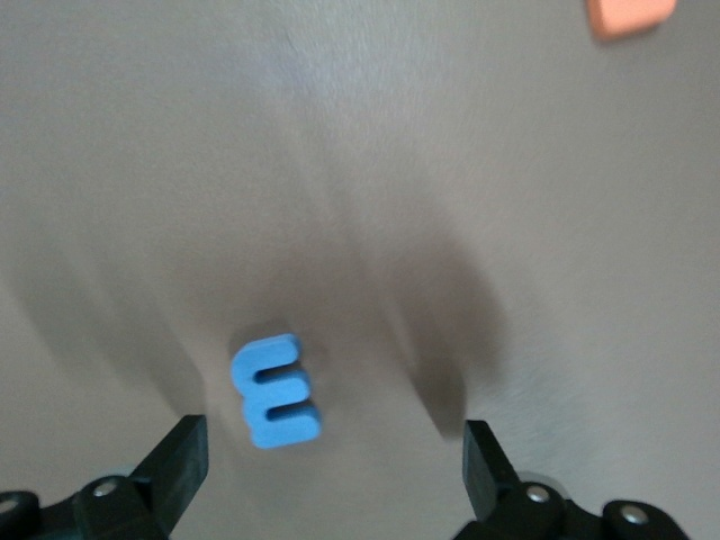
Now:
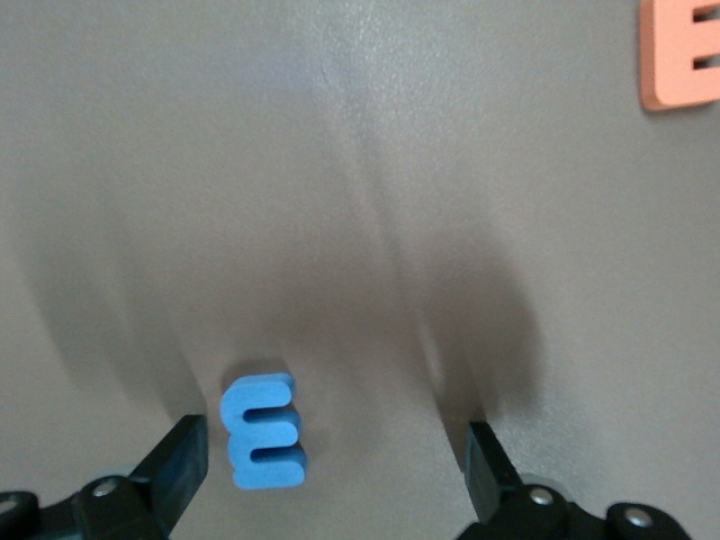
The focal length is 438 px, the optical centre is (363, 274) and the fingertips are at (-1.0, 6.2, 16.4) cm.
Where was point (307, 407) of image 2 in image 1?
[314, 363]
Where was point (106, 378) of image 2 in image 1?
[99, 366]
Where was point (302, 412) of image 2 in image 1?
[309, 368]
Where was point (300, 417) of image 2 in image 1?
[309, 373]
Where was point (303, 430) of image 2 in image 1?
[312, 385]
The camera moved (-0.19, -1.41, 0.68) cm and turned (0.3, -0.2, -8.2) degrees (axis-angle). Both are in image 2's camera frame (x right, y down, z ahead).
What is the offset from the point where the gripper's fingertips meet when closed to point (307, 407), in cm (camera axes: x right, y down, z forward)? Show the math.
Match in image 1: (314, 363)
Lens distortion: small
With the camera's turn undone = (314, 363) rotated by (-0.3, 0.2, 8.2) degrees = (303, 358)
Shift in y = 358 - 407 = -49 px
Pixels from centre = 358 - 274 = 84 px
Depth = (focal length · move down - pixels from centre · move ahead) / shift = (438 · (-1.41) - 84 · 0.68) / (-49) = (-617.58 - 57.12) / (-49) = -674.7 / (-49) = 13.8 cm
Right of the camera = (x - centre x) · depth / focal length = (307 - 363) · 13.8 / 438 = -1.8 cm
Down from the camera = (y - centre y) · depth / focal length = (407 - 274) · 13.8 / 438 = 4.2 cm
From the fingertips = (right, down, depth) - fingertips = (-1.8, 4.2, 13.8) - (-1.0, 6.2, 16.4) = (-0.8, -2.0, -2.6) cm
Between the fingers? no
